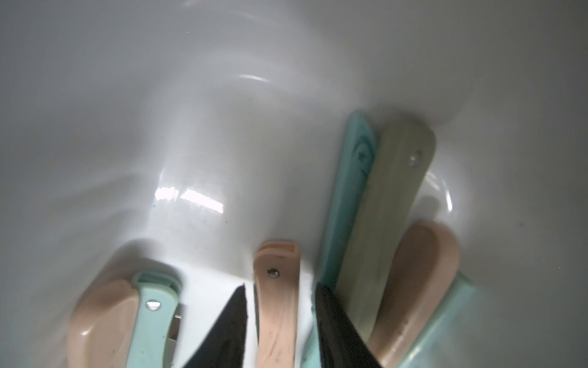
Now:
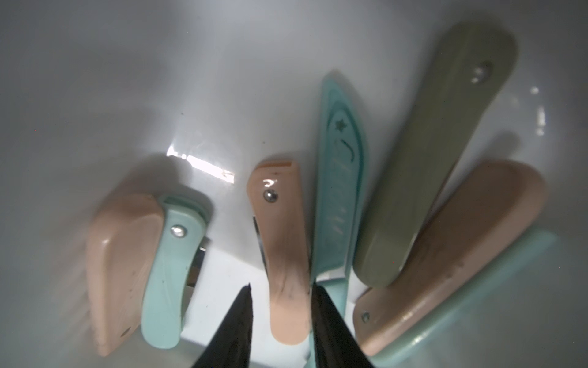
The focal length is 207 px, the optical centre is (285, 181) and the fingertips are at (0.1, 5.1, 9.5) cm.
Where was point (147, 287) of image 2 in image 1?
[127, 359]
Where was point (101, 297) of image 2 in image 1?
out of view
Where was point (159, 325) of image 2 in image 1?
out of view
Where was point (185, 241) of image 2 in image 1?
[160, 312]
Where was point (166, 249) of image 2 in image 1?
[143, 323]
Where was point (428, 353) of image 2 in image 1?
out of view
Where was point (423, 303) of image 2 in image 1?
[385, 362]
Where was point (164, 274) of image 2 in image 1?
[143, 344]
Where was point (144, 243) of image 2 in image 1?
[121, 324]
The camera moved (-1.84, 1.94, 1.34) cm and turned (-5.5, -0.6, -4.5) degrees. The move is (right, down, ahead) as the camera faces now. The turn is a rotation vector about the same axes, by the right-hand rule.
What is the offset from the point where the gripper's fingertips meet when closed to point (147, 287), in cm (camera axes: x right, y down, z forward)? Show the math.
Same point in image 1: (127, 359)
Lens distortion: small, but non-square pixels can throw off triangulation
Depth ≈ 9.7 cm
Right of the camera ≈ -6.5 cm
Down from the camera ≈ 4.6 cm
From the fingertips = (right, down, depth) - fingertips = (-6.5, 4.6, 9.7) - (0.1, 5.1, 9.5) = (-6.6, -0.5, 0.2) cm
Would closing now pinch that exact spot? no
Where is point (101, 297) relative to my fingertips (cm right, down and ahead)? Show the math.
Same point in image 1: out of view, so can't triangulate
Depth ≈ 8.0 cm
Right of the camera ≈ -7.1 cm
Down from the camera ≈ 4.2 cm
From the fingertips = (right, down, depth) - fingertips = (-7.1, 4.2, 8.0) - (0.1, 5.1, 9.5) = (-7.2, -0.9, -1.5) cm
Would closing now pinch that exact spot? no
